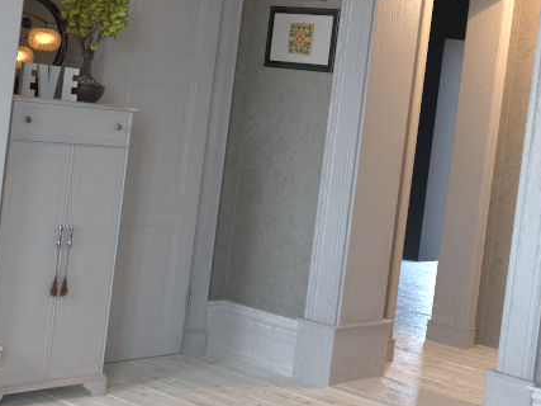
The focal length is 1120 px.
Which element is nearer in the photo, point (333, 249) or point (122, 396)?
point (122, 396)

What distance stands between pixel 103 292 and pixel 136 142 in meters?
0.87

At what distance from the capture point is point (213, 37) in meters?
5.89

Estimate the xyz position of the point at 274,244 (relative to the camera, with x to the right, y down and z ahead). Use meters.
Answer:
(0.02, 0.22, 6.02)

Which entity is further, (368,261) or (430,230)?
(430,230)

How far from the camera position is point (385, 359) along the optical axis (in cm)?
603

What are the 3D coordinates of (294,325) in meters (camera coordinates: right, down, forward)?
(0.13, 0.63, 5.86)

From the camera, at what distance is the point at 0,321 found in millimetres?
4730

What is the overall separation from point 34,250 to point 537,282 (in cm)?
217

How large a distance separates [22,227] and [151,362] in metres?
1.40

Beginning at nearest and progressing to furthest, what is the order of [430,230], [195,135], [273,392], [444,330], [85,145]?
[85,145] → [273,392] → [195,135] → [444,330] → [430,230]

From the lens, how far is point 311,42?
585 cm

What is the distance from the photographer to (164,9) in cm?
561

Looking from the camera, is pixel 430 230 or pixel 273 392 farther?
pixel 430 230

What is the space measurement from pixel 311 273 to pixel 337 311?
24 cm

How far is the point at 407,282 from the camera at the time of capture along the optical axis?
963 centimetres

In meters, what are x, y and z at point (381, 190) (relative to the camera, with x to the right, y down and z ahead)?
(0.58, -0.06, 5.82)

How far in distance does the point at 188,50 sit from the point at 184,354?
5.28 feet

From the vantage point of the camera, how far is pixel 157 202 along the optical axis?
5.78 m

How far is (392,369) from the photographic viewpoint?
6.25 meters

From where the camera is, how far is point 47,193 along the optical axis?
15.7 ft

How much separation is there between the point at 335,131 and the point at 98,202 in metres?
1.34

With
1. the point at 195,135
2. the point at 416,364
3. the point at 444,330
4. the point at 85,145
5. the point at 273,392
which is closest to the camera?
the point at 85,145
